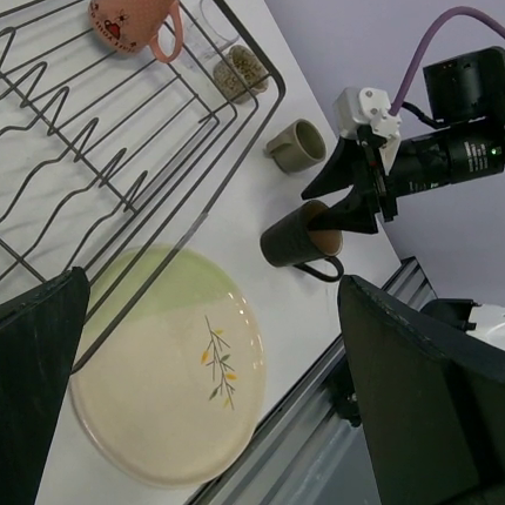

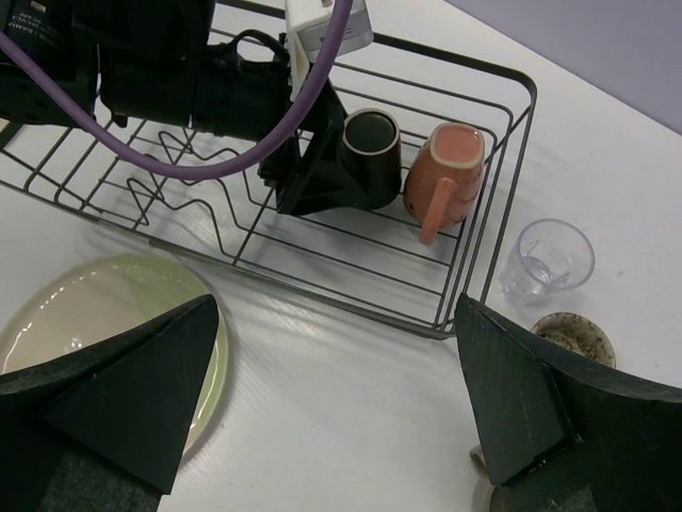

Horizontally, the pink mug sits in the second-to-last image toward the left.
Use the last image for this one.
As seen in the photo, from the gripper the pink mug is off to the right.
